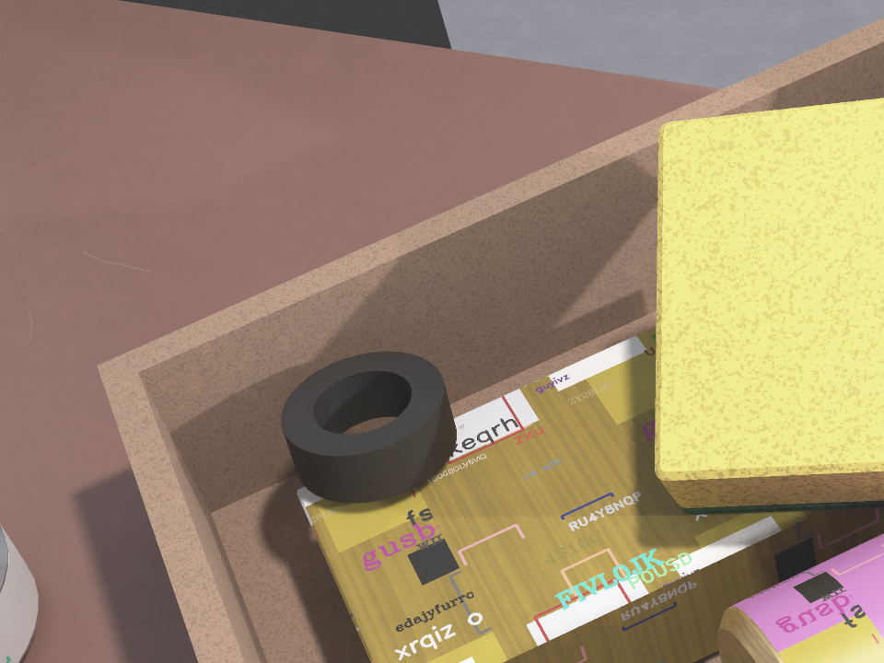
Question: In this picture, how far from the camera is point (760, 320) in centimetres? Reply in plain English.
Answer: Along the camera's viewing axis, point (760, 320) is 49.4 centimetres out.

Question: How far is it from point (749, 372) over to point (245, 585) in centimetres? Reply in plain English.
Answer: The segment joining point (749, 372) and point (245, 585) has a length of 19.8 centimetres.

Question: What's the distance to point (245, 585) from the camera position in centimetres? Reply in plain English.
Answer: From the viewpoint of this photo, point (245, 585) is 59.5 centimetres away.

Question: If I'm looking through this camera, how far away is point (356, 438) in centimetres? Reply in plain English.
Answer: Point (356, 438) is at a depth of 54.4 centimetres.

